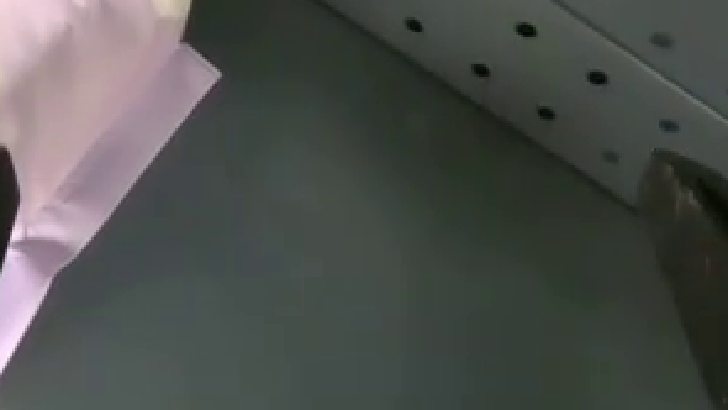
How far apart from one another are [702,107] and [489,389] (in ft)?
0.31

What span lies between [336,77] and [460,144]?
43 mm

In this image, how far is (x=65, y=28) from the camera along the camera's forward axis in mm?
128

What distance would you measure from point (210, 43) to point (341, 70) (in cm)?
4.0

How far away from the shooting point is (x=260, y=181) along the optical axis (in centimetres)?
22.6

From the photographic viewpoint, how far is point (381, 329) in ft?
0.75

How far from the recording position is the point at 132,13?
0.473 feet

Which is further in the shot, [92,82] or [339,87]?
[339,87]

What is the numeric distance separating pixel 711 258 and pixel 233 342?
0.429ft

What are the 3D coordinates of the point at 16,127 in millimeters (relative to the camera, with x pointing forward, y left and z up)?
(120, 54, 12)

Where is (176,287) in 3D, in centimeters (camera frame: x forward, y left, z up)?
(20.8, 4.9, -2.2)

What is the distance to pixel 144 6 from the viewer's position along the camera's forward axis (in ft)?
0.48

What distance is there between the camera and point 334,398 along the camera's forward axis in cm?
21.8

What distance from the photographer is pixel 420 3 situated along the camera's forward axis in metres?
0.23

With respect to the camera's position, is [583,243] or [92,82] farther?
[583,243]

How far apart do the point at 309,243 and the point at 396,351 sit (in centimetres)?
3.8

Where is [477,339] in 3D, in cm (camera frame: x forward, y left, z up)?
(24.0, -3.2, -3.9)

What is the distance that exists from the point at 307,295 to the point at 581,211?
0.10m

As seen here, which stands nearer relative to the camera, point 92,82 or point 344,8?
point 92,82

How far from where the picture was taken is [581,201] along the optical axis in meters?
0.26

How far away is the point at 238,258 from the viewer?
0.22 meters
